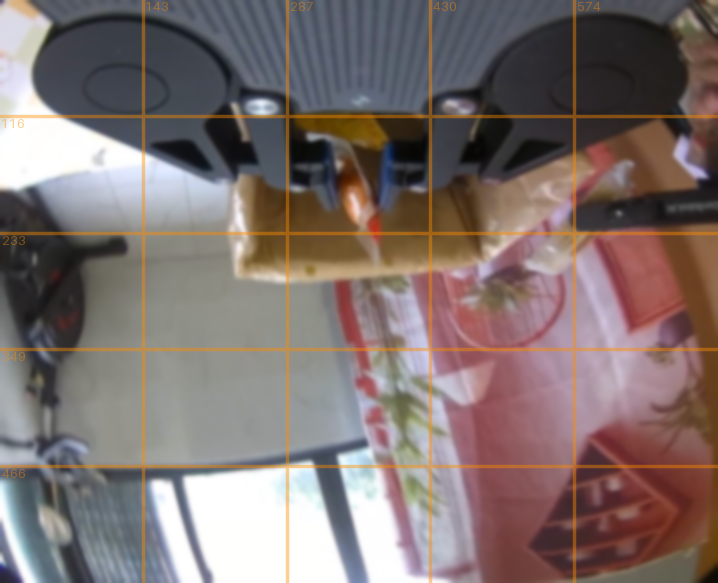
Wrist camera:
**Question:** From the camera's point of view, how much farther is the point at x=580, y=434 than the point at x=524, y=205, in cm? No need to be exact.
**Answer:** 43

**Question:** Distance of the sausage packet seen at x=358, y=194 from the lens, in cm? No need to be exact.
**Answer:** 12

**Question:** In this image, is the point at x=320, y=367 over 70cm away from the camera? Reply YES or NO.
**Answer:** YES

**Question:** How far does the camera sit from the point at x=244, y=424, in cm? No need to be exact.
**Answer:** 132

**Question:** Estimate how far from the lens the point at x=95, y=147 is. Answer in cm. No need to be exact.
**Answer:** 31

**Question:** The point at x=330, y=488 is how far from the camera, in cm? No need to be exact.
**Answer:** 144

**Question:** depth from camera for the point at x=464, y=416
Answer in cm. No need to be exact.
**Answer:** 102

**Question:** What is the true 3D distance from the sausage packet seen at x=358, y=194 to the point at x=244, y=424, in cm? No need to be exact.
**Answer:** 145

